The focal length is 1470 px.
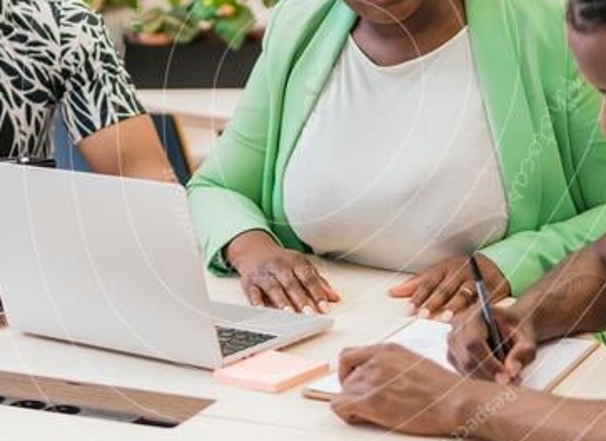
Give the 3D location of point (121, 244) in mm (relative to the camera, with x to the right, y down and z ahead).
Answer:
(-184, 24, 1498)

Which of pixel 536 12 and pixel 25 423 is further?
pixel 536 12

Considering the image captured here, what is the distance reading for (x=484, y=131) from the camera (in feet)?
6.63

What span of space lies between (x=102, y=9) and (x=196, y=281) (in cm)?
261

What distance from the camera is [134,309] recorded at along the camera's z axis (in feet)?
5.11

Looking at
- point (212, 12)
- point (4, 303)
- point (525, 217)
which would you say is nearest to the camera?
point (4, 303)

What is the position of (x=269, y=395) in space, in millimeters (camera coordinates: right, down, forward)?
(-34, 175, 1496)

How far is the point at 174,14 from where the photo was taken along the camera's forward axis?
12.3ft

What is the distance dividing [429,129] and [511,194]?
0.14 meters

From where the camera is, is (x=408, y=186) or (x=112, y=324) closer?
(x=112, y=324)

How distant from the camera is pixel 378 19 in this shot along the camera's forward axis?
2.08 metres

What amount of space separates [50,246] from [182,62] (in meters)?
2.12

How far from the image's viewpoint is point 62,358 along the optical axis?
1605 millimetres

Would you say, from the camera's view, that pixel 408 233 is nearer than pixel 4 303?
No

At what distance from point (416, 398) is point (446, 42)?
0.82 m

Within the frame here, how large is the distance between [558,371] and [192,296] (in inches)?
15.2

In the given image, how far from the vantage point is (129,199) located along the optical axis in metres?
1.46

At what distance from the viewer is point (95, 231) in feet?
4.95

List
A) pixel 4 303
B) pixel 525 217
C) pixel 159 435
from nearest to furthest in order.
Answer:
pixel 159 435 → pixel 4 303 → pixel 525 217

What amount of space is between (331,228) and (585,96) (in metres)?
0.39

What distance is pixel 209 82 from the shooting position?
12.1 ft

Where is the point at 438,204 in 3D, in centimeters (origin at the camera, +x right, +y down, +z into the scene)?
(19, -2, 202)

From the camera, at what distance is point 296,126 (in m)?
2.13
